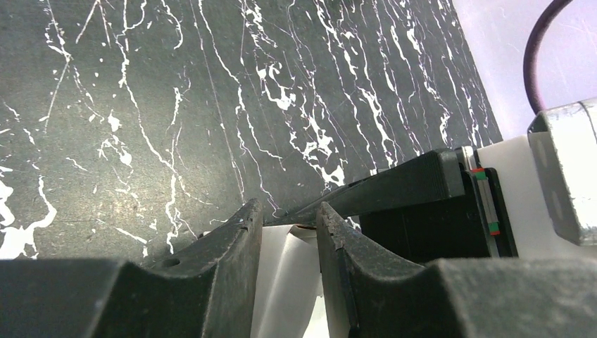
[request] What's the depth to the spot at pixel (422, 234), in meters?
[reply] 0.159m
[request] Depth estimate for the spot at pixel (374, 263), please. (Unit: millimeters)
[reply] 75mm
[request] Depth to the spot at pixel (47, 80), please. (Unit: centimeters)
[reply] 16.2cm
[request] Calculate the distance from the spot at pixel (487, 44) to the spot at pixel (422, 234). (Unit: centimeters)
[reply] 62.8cm
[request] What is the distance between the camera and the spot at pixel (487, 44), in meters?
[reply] 0.610m
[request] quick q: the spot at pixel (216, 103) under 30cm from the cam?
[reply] Yes
